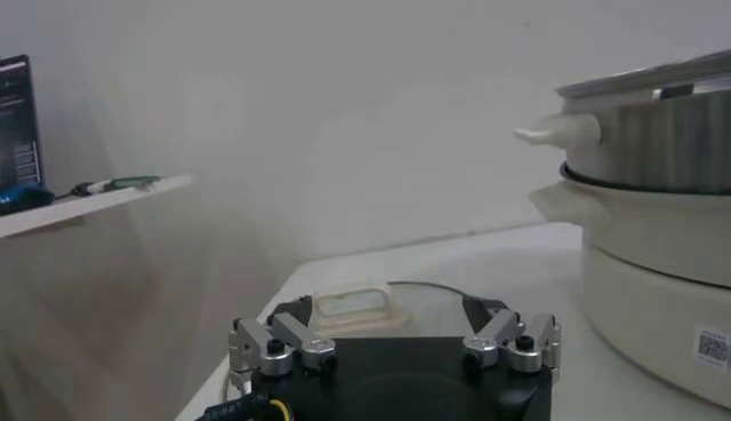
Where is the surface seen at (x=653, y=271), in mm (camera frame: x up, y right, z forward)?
(-38, 187, 244)

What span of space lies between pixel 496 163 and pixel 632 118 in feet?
1.382

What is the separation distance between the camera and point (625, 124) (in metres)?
0.229

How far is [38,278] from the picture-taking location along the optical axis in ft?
2.685

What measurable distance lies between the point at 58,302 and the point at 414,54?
0.917 meters

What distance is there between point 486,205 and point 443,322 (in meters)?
0.305

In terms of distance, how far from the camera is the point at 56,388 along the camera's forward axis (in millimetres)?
886

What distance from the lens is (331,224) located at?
70.4cm

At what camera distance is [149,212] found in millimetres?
745

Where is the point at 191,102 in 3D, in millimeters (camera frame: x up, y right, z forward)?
(205, -327, 686)

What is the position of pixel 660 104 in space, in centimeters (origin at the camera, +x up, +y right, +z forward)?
(6.1, 16.2, 20.7)

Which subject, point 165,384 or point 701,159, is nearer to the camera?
point 701,159

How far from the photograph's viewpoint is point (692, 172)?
7.97 inches

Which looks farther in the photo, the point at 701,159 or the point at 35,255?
the point at 35,255

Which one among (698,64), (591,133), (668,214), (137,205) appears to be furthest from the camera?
(137,205)

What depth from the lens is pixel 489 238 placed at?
0.634 meters

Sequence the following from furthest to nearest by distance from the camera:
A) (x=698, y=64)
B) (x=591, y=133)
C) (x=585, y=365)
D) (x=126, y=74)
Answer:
(x=126, y=74), (x=585, y=365), (x=591, y=133), (x=698, y=64)

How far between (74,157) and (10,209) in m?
0.368

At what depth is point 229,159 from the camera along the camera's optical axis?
2.300 ft

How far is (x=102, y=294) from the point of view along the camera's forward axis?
0.807m

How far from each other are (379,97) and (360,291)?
0.383 metres

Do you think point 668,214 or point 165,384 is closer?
point 668,214

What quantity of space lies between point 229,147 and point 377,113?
283 millimetres
